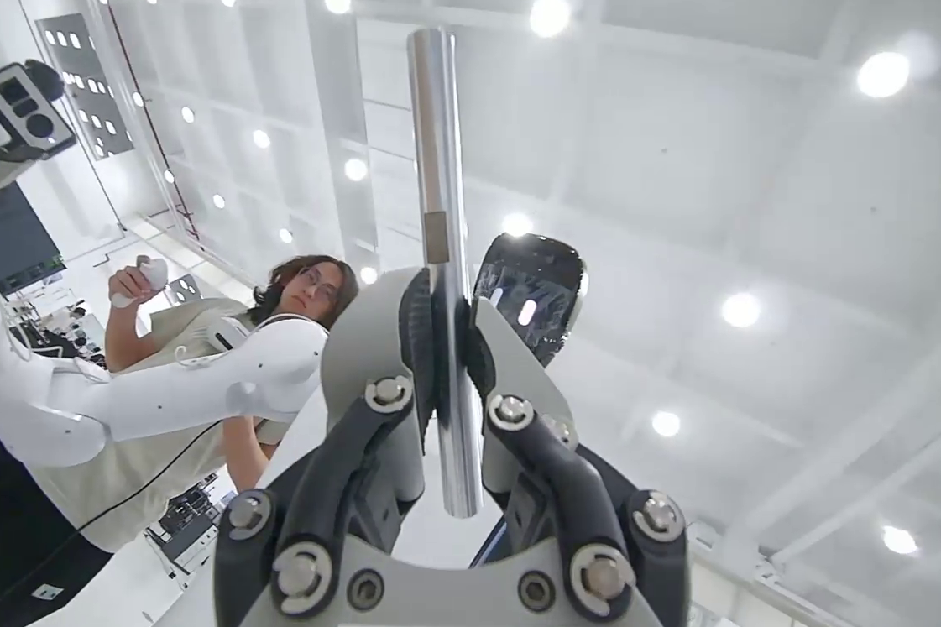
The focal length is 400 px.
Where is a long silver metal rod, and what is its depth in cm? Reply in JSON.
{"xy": [434, 90], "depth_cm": 11.3}
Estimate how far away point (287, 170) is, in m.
5.580
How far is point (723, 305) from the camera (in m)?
3.195
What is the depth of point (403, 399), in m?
0.089
